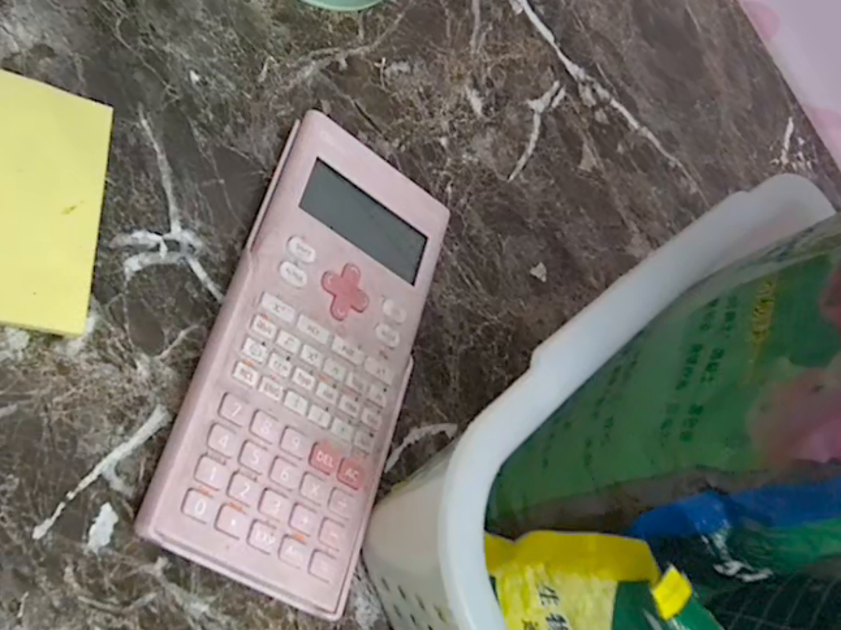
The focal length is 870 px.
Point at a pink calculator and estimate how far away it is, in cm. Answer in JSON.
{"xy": [289, 410], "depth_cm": 30.9}
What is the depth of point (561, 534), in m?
0.26
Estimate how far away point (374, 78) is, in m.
0.38
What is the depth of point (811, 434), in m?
0.21
